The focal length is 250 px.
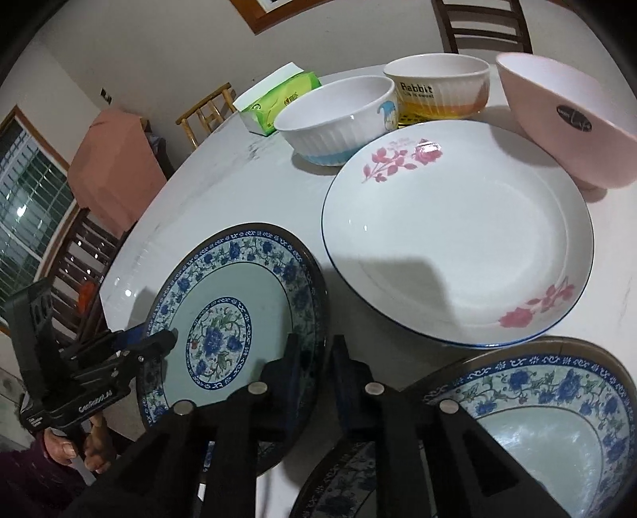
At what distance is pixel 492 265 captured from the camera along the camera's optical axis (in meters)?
0.11

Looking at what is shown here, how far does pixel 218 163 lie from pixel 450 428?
45.9 cm

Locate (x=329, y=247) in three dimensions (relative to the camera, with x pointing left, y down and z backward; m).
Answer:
(-0.008, -0.015, -0.128)

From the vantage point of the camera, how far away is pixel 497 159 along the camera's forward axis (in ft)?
0.41

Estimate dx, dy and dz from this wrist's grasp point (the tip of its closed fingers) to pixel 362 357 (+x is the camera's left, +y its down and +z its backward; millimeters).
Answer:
(-24, 6, 7)

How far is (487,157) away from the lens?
0.13 metres

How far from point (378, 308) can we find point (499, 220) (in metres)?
0.10

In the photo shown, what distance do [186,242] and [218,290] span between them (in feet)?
0.44

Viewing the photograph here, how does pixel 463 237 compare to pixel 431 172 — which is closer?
pixel 463 237

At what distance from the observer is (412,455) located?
0.05m

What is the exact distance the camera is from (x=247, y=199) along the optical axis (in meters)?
0.26

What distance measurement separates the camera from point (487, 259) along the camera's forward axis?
11.5 centimetres

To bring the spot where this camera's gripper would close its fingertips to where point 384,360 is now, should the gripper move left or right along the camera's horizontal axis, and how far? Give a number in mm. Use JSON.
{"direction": "right", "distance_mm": 35}

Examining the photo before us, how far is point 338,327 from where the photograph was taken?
0.14 metres

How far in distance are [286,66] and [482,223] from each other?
394mm

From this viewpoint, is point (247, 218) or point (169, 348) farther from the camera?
point (247, 218)

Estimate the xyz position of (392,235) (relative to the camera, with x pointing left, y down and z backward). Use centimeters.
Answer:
(-5.0, -2.6, -15.2)

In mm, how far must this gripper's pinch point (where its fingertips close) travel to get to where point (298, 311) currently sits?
23

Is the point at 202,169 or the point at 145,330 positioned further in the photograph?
the point at 202,169

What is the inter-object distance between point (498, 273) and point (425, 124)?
0.12 m

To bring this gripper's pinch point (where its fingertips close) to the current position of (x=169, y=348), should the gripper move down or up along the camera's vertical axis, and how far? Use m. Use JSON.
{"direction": "down", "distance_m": 0.026}

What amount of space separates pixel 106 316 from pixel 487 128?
592 mm

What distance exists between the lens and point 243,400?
2.73 inches

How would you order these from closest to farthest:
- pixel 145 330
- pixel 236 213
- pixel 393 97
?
pixel 393 97 < pixel 145 330 < pixel 236 213

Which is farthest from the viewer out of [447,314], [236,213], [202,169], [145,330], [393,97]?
[202,169]

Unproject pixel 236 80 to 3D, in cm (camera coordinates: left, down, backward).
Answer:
(44.7, -111.7, -101.0)

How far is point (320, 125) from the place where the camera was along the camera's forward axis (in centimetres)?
14.7
